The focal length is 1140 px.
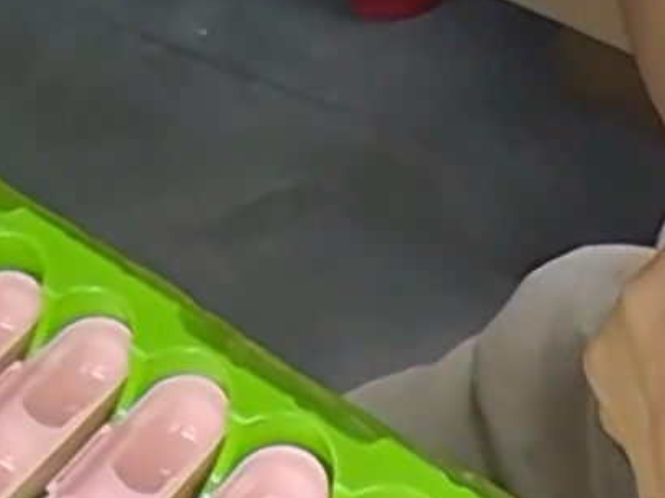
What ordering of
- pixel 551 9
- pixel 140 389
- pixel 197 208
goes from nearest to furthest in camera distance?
pixel 140 389, pixel 551 9, pixel 197 208

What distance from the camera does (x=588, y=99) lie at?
1.322m

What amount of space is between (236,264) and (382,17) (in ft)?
1.316

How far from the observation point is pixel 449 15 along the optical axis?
1442 millimetres

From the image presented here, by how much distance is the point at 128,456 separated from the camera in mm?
263

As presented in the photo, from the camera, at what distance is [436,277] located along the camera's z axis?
4.376 ft

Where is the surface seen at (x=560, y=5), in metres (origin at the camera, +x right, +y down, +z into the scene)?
(0.222, -0.235, 1.118)

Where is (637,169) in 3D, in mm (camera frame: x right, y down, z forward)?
(364, -95, 1355)

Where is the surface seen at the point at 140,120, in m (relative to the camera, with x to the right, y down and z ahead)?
(-0.221, -0.147, 1.342)

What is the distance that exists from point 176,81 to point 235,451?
1194 millimetres

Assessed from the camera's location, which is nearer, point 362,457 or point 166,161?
point 362,457

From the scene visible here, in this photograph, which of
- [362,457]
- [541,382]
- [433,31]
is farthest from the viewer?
[433,31]

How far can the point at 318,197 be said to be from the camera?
131.3 cm

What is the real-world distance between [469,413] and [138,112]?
3.111 ft

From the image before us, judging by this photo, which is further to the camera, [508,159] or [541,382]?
[508,159]

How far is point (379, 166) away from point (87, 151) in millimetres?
331

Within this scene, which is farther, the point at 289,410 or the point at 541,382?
the point at 541,382

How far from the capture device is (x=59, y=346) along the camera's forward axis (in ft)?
0.931

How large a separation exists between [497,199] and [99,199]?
0.449m

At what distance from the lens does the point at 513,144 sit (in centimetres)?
130.4

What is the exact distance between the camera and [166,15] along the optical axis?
4.844 feet

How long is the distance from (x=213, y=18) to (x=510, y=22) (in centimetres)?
37.8

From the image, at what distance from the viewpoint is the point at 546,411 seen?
45.8 cm
